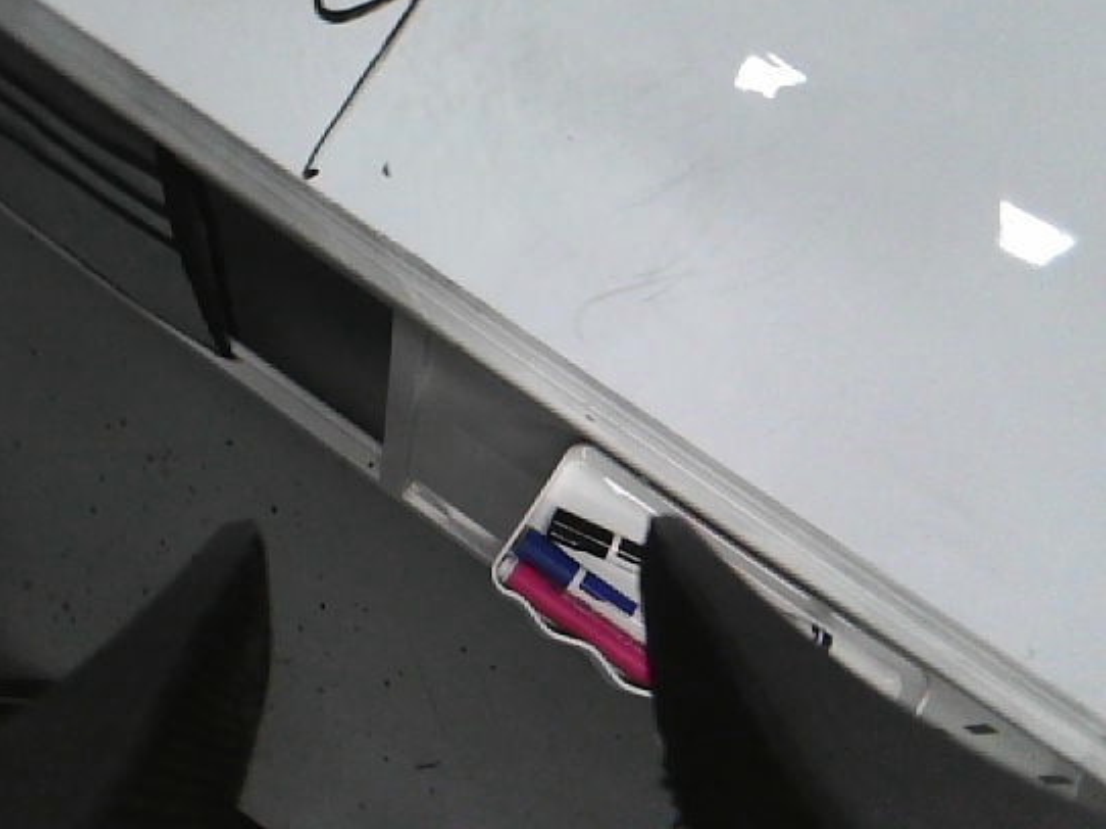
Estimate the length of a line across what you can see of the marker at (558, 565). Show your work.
Real size ≈ 6.1 cm
Opposite edges: (518, 537), (624, 613)
Apparent size = √((624 - 518)² + (613 - 537)²) = 130 px
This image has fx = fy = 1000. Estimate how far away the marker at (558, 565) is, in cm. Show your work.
Depth = focal length · real size / apparent size = 1000 · 6.1 / 130 = 46.9 cm
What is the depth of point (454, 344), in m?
0.371
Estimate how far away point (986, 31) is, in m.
0.282
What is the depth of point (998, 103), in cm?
28.7
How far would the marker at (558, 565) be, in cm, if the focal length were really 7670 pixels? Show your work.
Depth = focal length · real size / apparent size = 7670 · 6.1 / 130 = 359.9 cm
